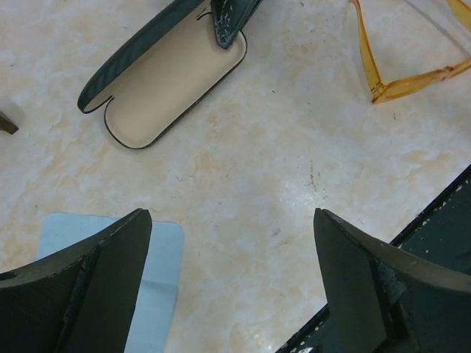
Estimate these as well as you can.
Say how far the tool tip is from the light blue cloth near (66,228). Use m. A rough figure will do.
0.22 m
